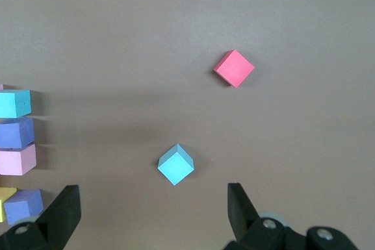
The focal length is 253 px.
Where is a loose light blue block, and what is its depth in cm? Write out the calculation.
Position in the image: (176, 164)
Edges: (164, 176), (187, 153)
Span in pixels = sqrt((187 - 164)^2 + (176 - 153)^2) = 33 px
Real span: about 7.4 cm
Distance = focal length * real span / span in pixels = 253 * 7.4 / 33 = 56.7 cm
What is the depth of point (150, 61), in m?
0.602
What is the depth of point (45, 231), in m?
0.111
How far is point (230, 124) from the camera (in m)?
0.617
